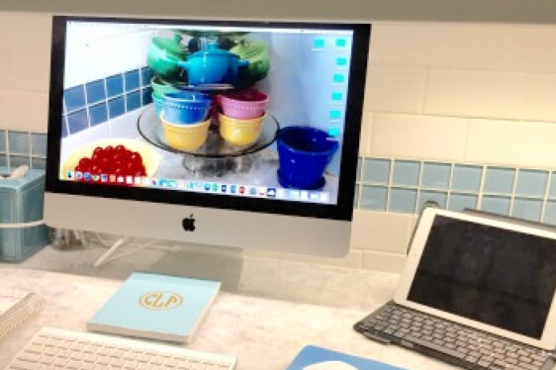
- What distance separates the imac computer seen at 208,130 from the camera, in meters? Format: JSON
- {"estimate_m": 1.621}
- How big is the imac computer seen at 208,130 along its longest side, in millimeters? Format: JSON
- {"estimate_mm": 450}
